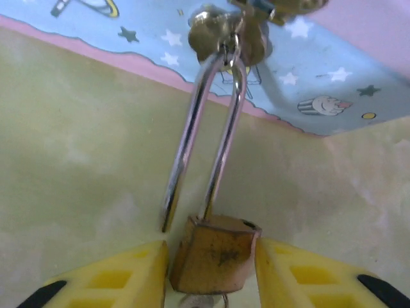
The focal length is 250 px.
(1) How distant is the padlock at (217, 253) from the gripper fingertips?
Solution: 0.004 meters
